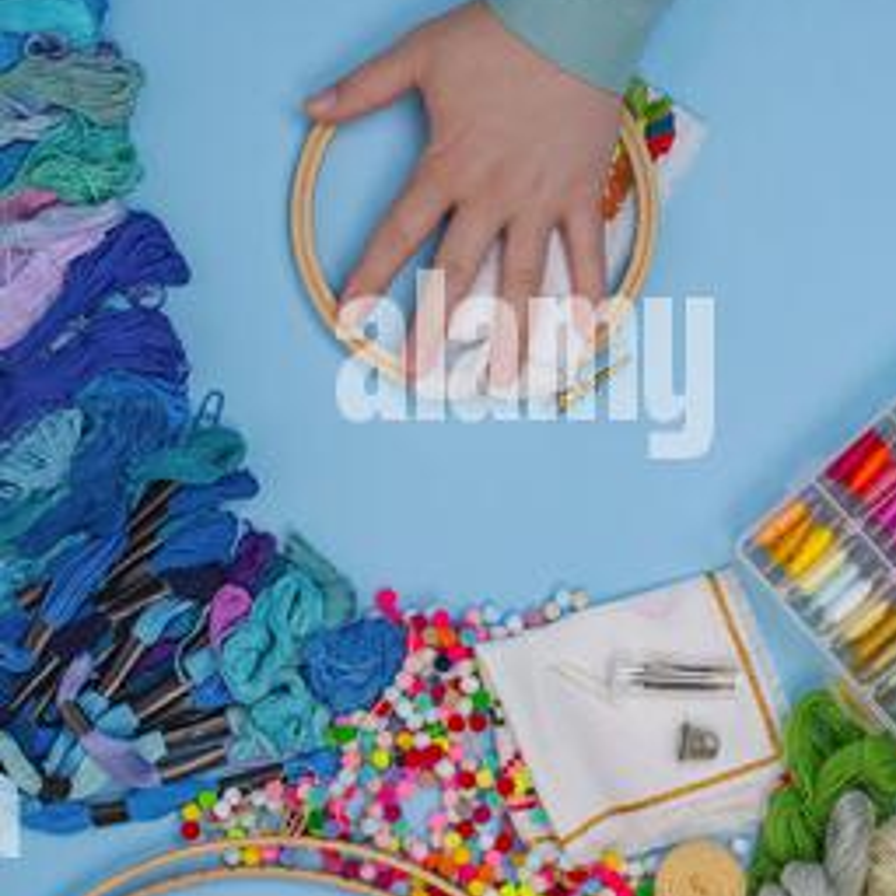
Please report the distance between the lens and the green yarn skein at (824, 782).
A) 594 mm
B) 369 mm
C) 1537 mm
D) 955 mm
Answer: C
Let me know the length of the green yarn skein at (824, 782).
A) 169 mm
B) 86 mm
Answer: B
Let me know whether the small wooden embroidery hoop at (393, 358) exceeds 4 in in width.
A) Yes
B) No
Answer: A
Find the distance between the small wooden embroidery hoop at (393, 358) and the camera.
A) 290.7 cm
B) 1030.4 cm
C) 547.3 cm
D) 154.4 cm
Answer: D
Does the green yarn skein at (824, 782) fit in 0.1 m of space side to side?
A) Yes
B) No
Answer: A
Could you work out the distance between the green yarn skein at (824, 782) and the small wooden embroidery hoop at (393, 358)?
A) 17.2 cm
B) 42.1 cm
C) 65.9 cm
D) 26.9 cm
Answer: D
